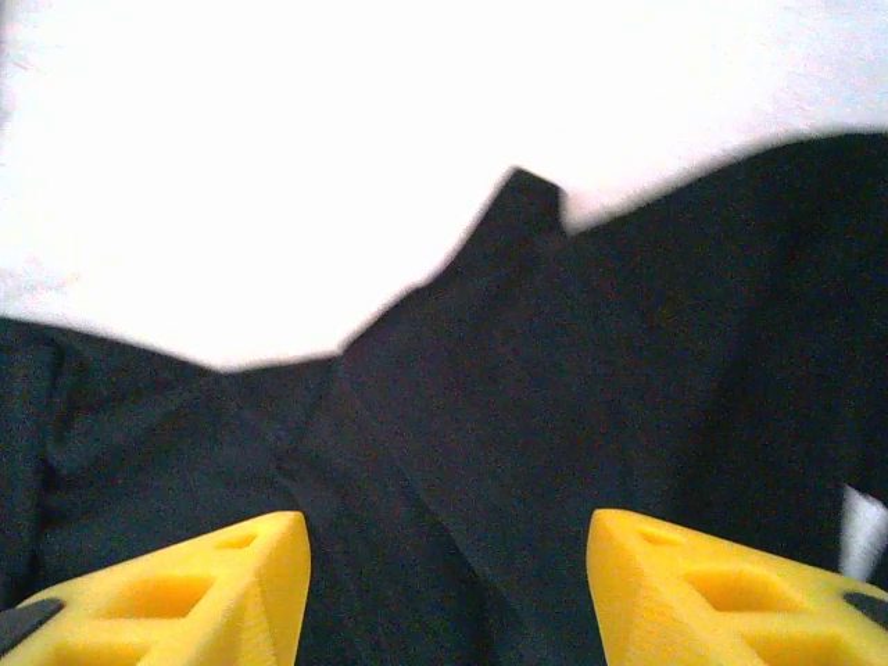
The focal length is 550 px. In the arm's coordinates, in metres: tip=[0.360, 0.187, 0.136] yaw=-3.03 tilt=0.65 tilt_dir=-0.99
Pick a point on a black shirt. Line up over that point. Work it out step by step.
Black shirt: pixel (555, 416)
Spot straight below the gripper: (545, 463)
Offset right in the image ≈ 0.005 m
Offset up in the image ≈ 0.017 m
Image right, in the arm's axes = (cos(yaw), sin(yaw)) = (cos(-3.03), sin(-3.03)) = (-0.994, -0.111)
Image up, in the arm's axes = (-sin(yaw), cos(yaw)) = (0.111, -0.994)
Move = offset right × image right + offset up × image up = 0.005 × (-0.994, -0.111) + 0.017 × (0.111, -0.994) = (-0.003, -0.017) m
Target = tip + move = (0.360, 0.187) + (-0.003, -0.017) = (0.357, 0.170) m
Length of the move = √((-0.003)² + (-0.017)²) = 0.017 m
Lined up to begin with (within 0.02 m)? 0.017 < 0.02, so yes
